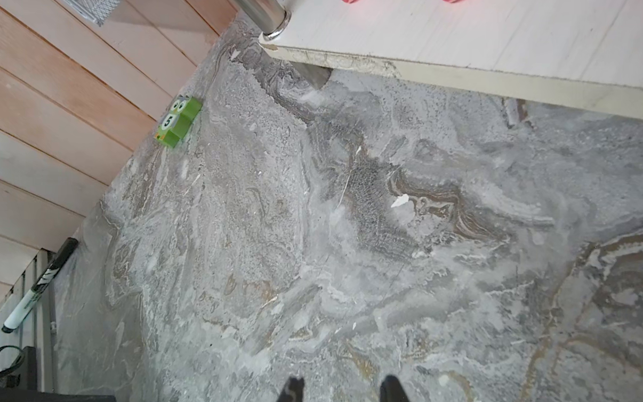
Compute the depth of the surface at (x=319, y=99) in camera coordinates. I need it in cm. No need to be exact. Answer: 35 centimeters.
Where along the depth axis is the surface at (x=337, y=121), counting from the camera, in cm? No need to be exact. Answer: 31 centimeters.
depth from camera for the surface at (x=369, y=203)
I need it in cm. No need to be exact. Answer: 25 centimeters.
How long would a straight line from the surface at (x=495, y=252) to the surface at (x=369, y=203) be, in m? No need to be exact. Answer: 0.09 meters.
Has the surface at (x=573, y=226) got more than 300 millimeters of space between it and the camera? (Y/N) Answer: N.
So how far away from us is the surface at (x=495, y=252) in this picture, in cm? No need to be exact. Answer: 18 centimeters.
